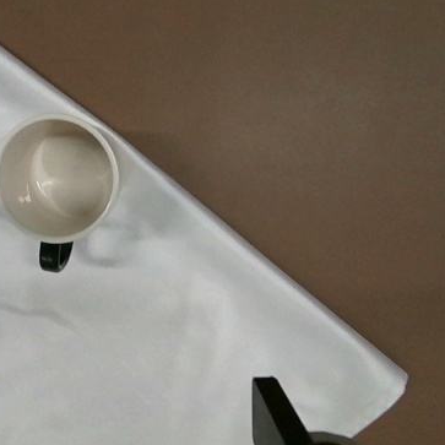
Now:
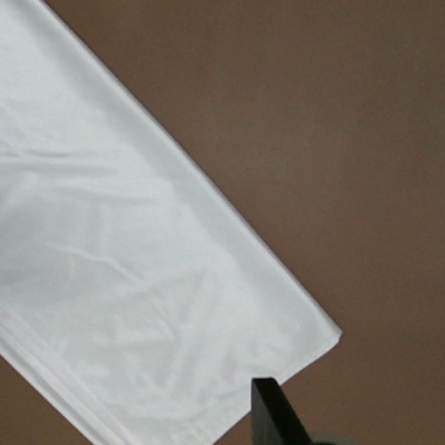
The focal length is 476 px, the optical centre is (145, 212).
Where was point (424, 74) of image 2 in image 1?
out of view
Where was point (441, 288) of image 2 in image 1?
out of view
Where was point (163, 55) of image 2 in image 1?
out of view
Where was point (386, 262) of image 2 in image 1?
out of view
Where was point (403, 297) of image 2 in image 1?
out of view
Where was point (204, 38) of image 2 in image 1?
out of view
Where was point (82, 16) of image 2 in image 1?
out of view
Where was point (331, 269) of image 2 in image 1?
out of view
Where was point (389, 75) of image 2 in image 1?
out of view
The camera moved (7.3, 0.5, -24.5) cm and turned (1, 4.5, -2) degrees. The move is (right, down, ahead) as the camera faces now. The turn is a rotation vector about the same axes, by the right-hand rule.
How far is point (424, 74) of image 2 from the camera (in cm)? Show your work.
Same point in image 1: out of view, so can't triangulate
Depth ≈ 54.6 cm
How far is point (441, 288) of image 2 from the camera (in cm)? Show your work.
Same point in image 1: out of view, so can't triangulate
Depth ≈ 56.6 cm
